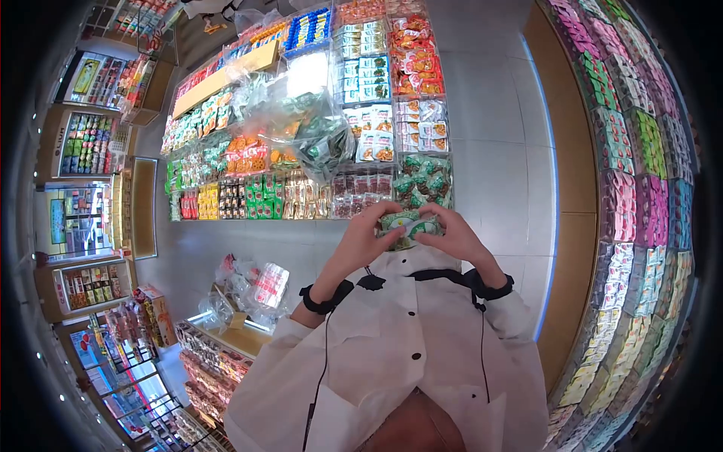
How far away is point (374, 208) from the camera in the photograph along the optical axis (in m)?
0.376

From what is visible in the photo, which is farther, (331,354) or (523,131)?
(523,131)

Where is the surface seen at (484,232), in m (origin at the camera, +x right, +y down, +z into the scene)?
(0.840, 0.046, 1.383)

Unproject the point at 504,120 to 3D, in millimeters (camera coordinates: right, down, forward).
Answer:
(1026, -739, 1255)

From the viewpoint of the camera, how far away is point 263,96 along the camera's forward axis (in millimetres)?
744

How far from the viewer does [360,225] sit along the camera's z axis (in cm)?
37.6

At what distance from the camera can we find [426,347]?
0.261 metres

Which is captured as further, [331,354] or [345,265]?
[345,265]

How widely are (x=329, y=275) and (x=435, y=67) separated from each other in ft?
3.179

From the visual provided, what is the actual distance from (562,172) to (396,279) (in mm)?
1497

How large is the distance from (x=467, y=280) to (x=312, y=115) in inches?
26.61

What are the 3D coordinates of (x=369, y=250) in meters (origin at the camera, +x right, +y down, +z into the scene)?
(0.017, 0.041, 0.375)

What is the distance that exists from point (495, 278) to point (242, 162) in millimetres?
1061

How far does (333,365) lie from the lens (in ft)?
0.774

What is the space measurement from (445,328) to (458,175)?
54.50 inches

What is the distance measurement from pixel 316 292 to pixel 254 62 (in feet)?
3.073

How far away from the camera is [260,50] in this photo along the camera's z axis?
2.596 ft

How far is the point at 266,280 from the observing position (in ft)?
6.131

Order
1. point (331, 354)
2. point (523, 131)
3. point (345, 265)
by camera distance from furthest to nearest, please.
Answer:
point (523, 131) > point (345, 265) > point (331, 354)

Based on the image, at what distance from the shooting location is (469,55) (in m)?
1.359

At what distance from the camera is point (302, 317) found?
1.336ft

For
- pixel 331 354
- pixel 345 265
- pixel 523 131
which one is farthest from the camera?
pixel 523 131
